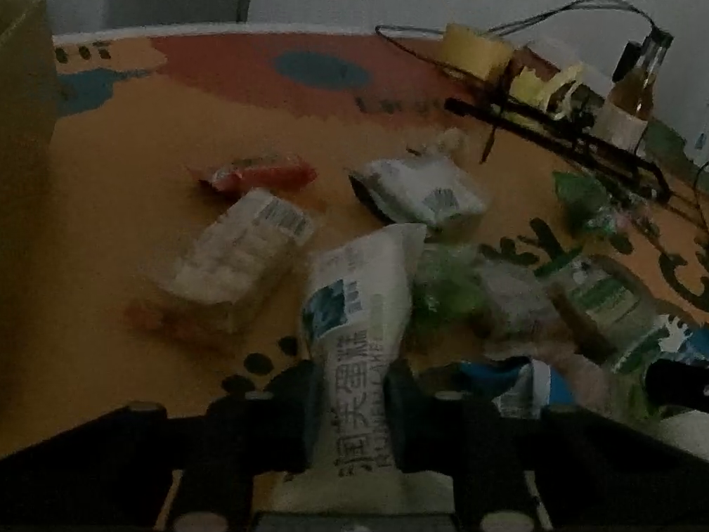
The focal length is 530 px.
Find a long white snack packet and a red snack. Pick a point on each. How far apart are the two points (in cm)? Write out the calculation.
Long white snack packet: pixel (358, 293), depth ≈ 16.5 cm
Red snack: pixel (268, 172), depth ≈ 27.8 cm
Gap across the image ≈ 7.3 cm
Depth gap = 27.8 - 16.5 = 11.3 cm
Distance = √(gap across the image² + depth gap²) = √(7.3² + 11.3²) = 13.5 cm
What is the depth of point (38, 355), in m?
0.179
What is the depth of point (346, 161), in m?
0.345
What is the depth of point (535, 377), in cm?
18.8
